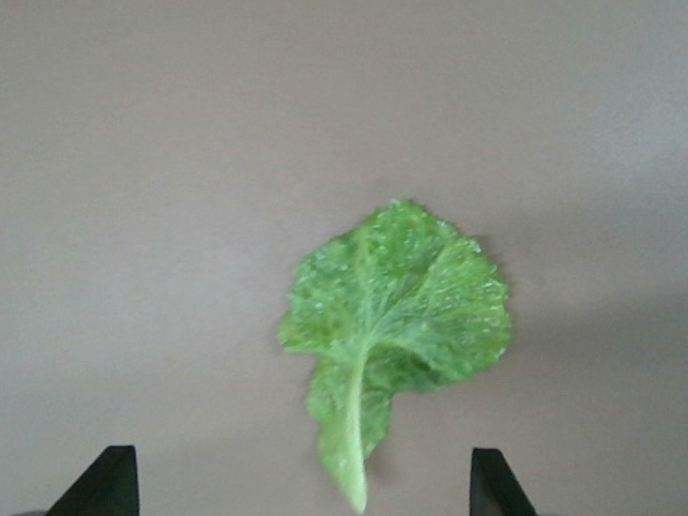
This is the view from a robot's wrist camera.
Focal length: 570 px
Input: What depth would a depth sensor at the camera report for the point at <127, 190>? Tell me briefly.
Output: Somewhere near 358 mm.
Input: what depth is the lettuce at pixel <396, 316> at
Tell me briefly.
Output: Looks like 322 mm.
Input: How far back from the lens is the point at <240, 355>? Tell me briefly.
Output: It's roughly 351 mm from the lens.
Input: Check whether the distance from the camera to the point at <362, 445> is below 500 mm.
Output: Yes
